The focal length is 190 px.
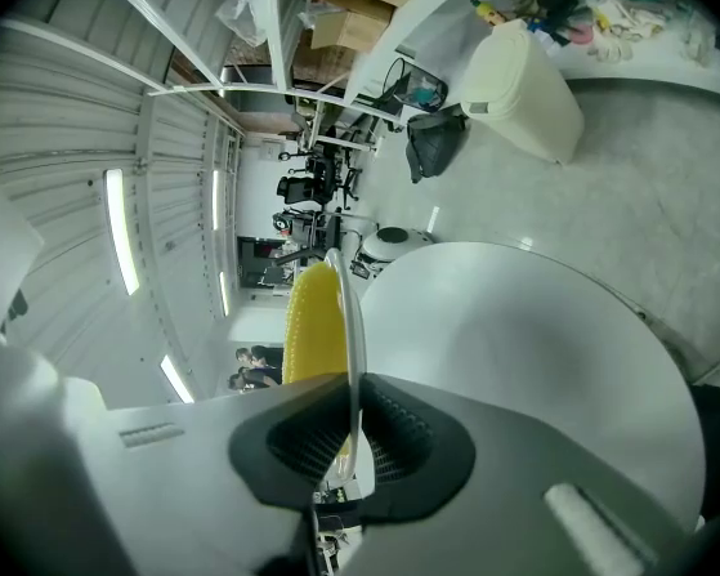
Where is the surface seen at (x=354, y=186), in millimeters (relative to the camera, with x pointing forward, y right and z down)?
(2502, -72, -1413)

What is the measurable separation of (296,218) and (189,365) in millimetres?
3215

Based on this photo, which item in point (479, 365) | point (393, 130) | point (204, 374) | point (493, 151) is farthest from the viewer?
point (204, 374)

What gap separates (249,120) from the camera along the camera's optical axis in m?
2.71

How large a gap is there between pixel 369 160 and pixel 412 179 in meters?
1.15

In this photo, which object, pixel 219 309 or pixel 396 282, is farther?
pixel 219 309

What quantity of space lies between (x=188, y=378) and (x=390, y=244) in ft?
13.18

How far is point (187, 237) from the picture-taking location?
109.50 inches

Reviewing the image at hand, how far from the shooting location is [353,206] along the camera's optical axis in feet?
8.22

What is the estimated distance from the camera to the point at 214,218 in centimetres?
309.8

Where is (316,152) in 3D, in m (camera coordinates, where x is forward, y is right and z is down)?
(2.420, -0.636, -1.951)

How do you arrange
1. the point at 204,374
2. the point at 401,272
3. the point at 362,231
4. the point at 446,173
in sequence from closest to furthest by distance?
the point at 401,272
the point at 446,173
the point at 362,231
the point at 204,374

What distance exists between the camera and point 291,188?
2.45 metres

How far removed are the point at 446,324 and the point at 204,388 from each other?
196.51 inches

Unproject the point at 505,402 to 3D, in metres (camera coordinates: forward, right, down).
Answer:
(0.095, 0.090, 0.072)

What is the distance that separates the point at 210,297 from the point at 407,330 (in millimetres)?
5323

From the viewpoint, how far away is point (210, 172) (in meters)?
2.74

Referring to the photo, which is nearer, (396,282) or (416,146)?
(396,282)

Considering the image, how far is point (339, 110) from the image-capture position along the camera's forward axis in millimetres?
2057

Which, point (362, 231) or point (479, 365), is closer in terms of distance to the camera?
point (479, 365)

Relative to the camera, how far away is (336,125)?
2524 millimetres

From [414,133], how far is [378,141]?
3.029 ft

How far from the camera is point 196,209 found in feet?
9.55
